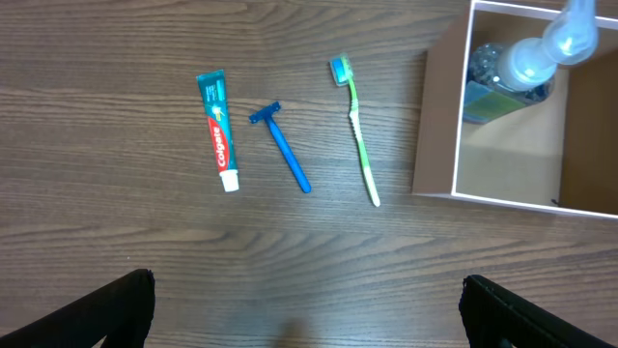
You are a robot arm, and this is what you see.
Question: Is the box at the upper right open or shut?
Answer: The box is open.

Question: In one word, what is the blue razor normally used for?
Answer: Shaving

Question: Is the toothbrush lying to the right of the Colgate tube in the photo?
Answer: Yes, it is.

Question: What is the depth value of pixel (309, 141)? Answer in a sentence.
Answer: Pixel (309, 141) sits about 382 mm away.

